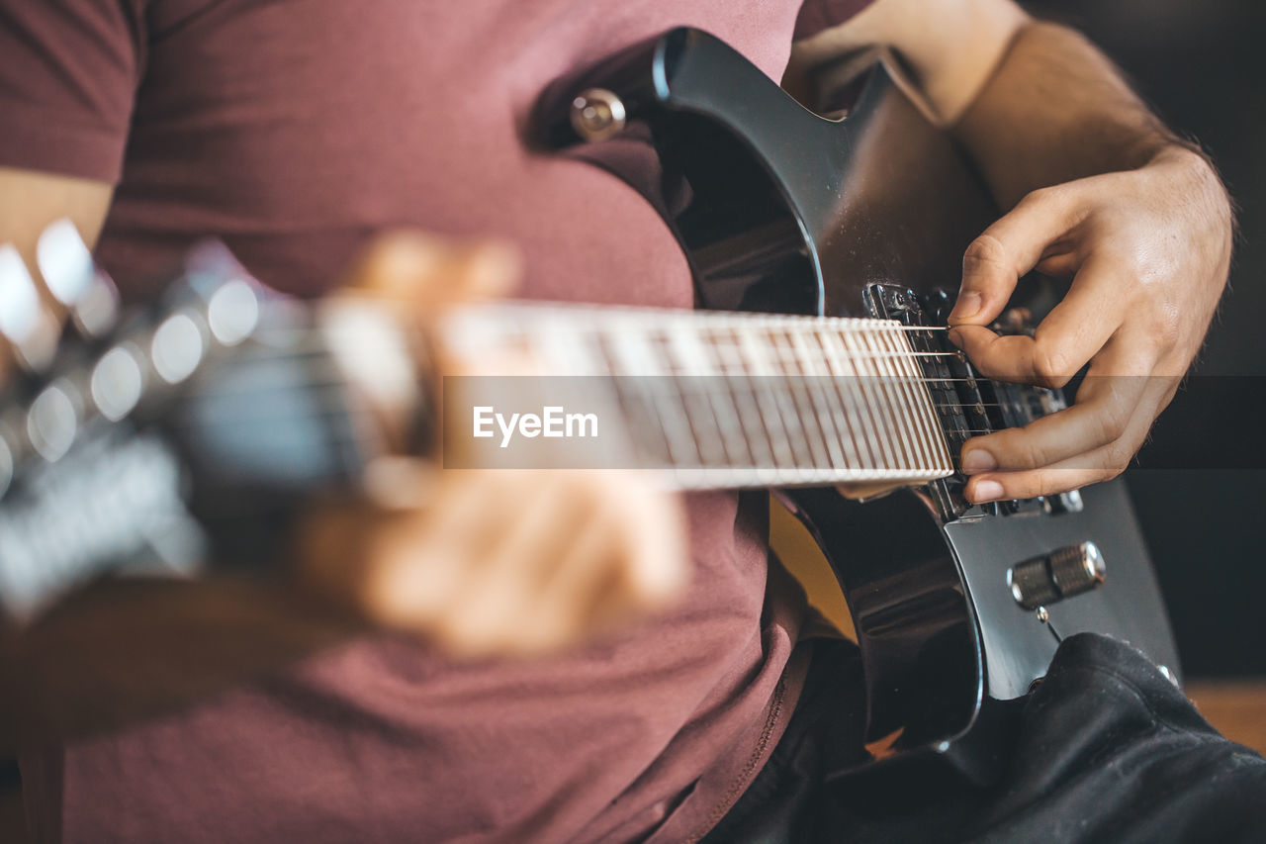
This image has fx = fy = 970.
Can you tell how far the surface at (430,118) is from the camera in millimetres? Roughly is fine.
275 mm

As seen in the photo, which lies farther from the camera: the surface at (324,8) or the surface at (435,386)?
the surface at (324,8)

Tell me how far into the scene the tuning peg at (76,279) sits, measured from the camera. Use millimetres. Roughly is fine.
196 mm

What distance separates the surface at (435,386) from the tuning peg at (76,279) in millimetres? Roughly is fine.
76 mm

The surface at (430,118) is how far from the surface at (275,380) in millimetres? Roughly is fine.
122 mm

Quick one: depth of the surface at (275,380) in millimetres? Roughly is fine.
183 mm

